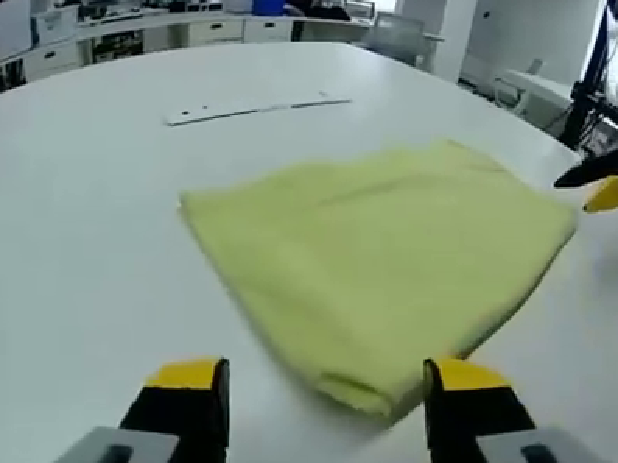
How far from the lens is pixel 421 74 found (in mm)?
814

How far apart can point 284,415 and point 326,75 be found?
25.08 inches

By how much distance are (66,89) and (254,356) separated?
70.8 cm

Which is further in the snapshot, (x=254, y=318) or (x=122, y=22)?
(x=122, y=22)

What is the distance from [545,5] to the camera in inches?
114.41

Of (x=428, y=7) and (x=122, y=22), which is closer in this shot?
(x=122, y=22)

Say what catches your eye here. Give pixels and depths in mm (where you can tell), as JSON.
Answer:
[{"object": "round white table", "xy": [11, 262]}, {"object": "folded pale yellow cloth garment", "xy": [388, 256], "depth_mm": 232}, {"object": "thin flat strip", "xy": [257, 109], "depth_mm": 435}]

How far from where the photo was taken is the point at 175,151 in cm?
32.7

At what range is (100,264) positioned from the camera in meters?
0.199

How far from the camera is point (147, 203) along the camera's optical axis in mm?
256

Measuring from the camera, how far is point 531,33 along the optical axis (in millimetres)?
3294

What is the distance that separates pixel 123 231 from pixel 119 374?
121mm

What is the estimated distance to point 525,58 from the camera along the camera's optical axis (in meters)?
3.546

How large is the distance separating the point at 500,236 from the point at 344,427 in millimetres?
223

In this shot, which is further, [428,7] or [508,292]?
[428,7]

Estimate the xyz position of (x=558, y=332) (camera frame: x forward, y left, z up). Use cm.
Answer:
(18.6, -18.5, -7.8)

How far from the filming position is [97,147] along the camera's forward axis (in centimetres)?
32.5

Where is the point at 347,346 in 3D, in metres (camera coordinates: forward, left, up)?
(0.173, -0.021, -0.063)
